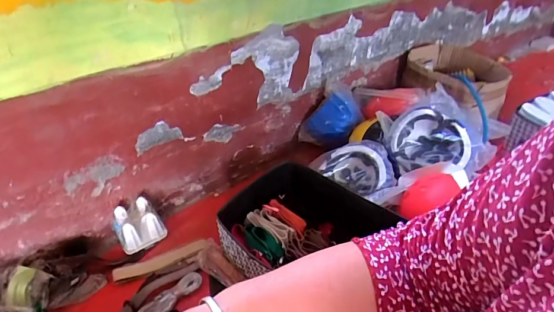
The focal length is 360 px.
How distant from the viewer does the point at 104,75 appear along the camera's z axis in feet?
2.813

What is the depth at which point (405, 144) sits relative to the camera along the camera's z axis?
1.163 m

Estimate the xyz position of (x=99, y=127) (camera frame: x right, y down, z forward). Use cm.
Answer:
(-46.1, -7.5, 93.6)

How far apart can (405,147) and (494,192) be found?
3.096 ft

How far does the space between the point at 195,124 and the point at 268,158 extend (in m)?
0.339

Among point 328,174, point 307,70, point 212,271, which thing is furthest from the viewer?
point 307,70

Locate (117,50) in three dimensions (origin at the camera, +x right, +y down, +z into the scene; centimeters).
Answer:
(-37.6, -24.9, 85.0)

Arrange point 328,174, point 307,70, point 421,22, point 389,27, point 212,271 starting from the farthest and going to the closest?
point 421,22 → point 389,27 → point 307,70 → point 328,174 → point 212,271

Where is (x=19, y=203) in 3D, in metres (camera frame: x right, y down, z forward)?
(-0.631, 0.117, 0.880)

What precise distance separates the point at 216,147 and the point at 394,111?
669mm

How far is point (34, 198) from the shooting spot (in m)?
0.885

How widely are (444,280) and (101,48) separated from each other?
831mm

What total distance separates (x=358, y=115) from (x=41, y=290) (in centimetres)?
107.1

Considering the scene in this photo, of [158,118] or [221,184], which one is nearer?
[158,118]

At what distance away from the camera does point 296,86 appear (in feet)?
4.038

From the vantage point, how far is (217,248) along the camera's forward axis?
98.0 centimetres

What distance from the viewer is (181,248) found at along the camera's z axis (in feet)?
3.353

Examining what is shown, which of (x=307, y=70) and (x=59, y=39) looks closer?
(x=59, y=39)

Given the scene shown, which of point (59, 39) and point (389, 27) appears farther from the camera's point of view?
point (389, 27)

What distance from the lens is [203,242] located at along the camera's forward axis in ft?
3.388

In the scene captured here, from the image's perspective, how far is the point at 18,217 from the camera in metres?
0.897

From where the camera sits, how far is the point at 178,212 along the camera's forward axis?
1193mm

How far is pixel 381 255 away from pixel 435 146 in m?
0.929
